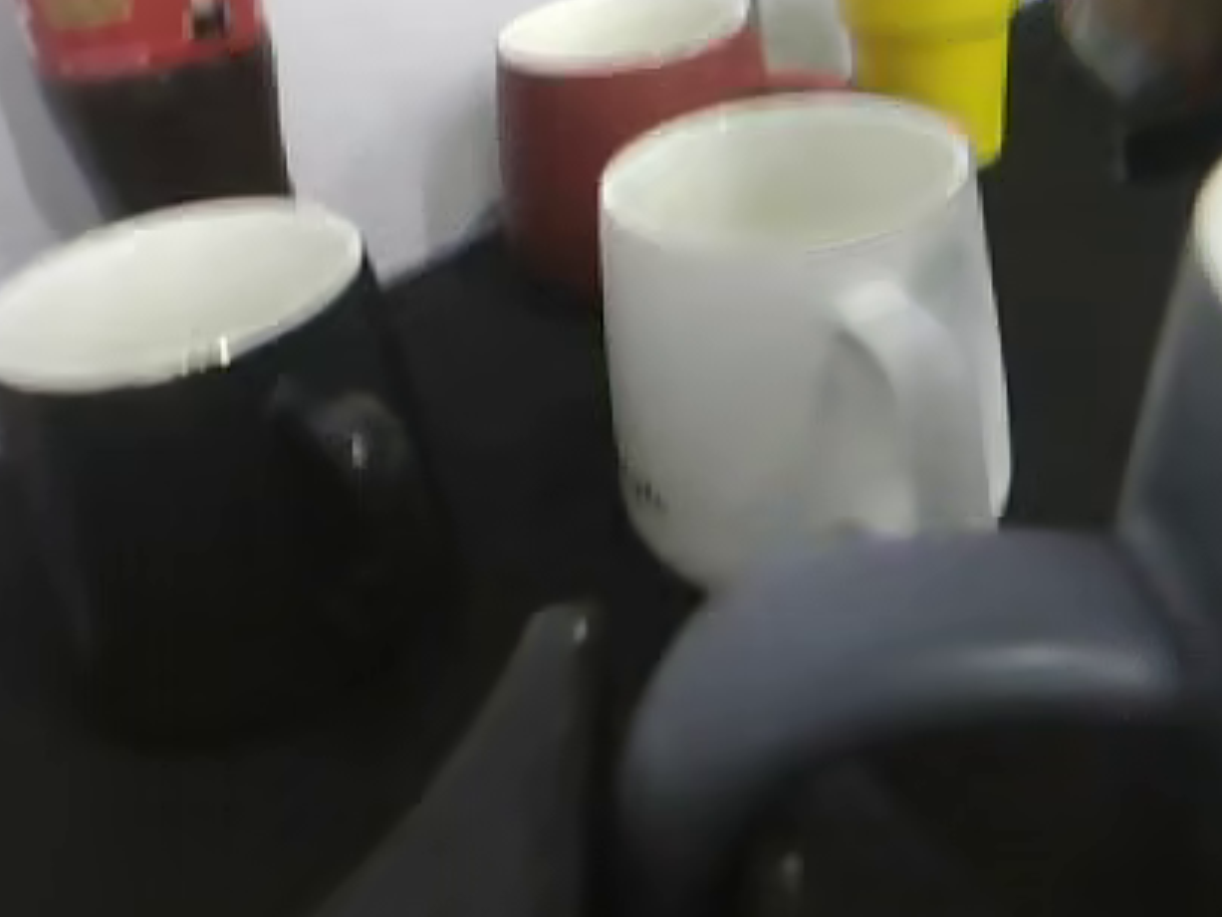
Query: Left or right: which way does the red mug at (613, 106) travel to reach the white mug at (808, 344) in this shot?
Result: right
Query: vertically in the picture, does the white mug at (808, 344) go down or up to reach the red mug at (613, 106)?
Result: up
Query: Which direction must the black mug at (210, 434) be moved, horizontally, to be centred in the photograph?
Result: right
